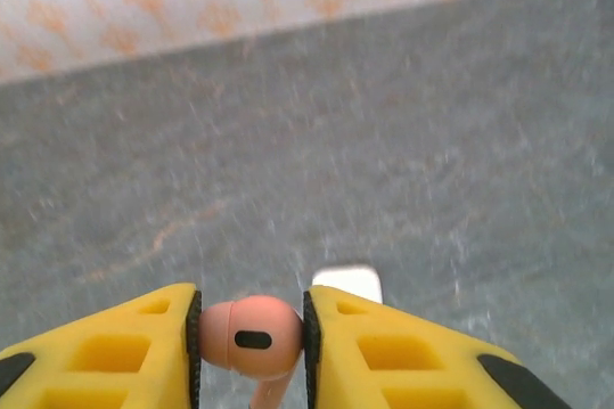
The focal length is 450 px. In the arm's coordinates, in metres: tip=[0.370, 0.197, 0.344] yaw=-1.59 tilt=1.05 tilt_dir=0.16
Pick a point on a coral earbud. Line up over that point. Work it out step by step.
Coral earbud: pixel (250, 337)
Going straight down, the gripper lands at: (255, 306)
Offset right in the picture ≈ 0.001 m
Offset up in the picture ≈ -0.008 m
Picture right, in the arm's axes = (cos(yaw), sin(yaw)) = (cos(-1.59), sin(-1.59)) = (-0.019, -1.000)
Picture up, in the arm's axes = (-sin(yaw), cos(yaw)) = (1.000, -0.019)
Move = offset right × picture right + offset up × picture up = 0.001 × (-0.019, -1.000) + (-0.008) × (1.000, -0.019) = (-0.008, -0.001) m
Target = tip + move = (0.370, 0.197) + (-0.008, -0.001) = (0.362, 0.196) m
Length of the move = √((-0.008)² + (-0.001)²) = 0.008 m
Lined up already (within 0.02 m)? 0.008 < 0.02, so yes
